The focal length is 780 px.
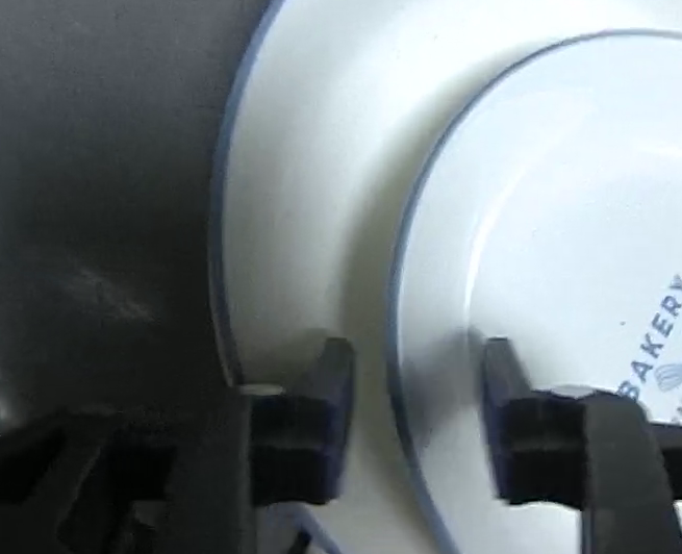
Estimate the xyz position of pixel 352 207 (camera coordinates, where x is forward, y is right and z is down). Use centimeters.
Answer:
(15.9, 0.2, -1.4)

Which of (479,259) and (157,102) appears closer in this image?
(479,259)

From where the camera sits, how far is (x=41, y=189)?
0.181 meters

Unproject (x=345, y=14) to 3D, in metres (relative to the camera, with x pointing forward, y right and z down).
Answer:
(0.159, 0.000, -0.056)

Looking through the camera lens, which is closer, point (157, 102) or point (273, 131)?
point (273, 131)

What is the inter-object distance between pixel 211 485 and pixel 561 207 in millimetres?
125

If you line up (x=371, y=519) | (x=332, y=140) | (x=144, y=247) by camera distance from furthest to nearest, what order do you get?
(x=144, y=247)
(x=332, y=140)
(x=371, y=519)

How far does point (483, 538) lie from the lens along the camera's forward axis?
0.462 feet

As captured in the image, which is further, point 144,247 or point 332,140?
point 144,247

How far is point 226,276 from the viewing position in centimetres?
14.3

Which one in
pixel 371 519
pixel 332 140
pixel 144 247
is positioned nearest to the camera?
pixel 371 519

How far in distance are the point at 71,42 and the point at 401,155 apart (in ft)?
0.303

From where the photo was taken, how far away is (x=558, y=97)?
0.570ft

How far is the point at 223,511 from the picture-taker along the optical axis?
75 millimetres

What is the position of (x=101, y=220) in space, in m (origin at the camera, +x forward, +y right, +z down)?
(0.186, -0.060, -0.013)

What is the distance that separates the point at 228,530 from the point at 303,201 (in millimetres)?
91

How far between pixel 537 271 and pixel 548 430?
0.076m

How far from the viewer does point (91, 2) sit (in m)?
0.189

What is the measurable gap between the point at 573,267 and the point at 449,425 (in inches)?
2.21

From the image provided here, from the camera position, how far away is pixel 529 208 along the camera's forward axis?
176mm

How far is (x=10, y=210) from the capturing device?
0.586ft

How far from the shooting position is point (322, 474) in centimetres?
10.1
